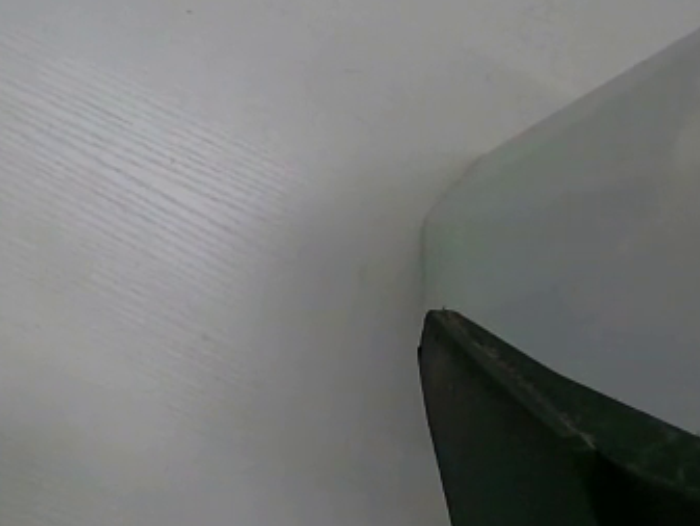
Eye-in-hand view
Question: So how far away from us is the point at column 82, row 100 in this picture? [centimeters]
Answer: Approximately 40.0 centimeters.

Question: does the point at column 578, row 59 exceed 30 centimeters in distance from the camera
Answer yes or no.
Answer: Yes.

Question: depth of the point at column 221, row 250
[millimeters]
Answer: Approximately 425 millimeters.

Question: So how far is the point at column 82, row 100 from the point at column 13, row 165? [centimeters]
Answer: Approximately 4.9 centimeters.

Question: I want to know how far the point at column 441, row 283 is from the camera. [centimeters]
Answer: Approximately 46.1 centimeters.

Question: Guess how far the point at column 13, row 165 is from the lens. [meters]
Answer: Approximately 0.381 meters.

